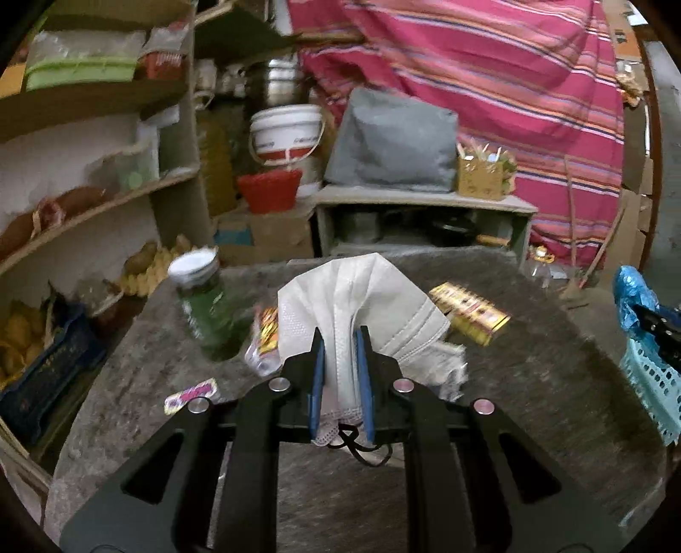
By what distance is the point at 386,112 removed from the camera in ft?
2.489

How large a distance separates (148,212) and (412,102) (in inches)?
39.52

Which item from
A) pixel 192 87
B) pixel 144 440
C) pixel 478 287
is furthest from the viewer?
pixel 192 87

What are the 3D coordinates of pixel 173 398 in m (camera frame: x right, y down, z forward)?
(-0.185, 0.141, 0.221)

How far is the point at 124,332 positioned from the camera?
457mm

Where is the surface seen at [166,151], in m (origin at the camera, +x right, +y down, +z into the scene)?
(-0.572, -0.392, 0.656)

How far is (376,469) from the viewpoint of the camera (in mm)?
168

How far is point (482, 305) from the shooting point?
31.9 centimetres

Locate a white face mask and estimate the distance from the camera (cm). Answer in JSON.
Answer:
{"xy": [362, 298], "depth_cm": 12.8}

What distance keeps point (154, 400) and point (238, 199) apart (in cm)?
94.7

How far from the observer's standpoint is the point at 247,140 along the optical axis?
0.963m

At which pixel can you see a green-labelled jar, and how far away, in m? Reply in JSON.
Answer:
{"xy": [203, 306], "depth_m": 0.256}

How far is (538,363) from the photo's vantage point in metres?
0.233

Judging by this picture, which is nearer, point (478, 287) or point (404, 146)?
point (478, 287)

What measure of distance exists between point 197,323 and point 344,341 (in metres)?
0.222

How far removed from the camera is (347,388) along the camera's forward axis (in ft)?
0.337

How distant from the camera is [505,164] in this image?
32.68 inches

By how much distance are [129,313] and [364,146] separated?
0.901 metres

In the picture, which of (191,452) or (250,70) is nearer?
(191,452)
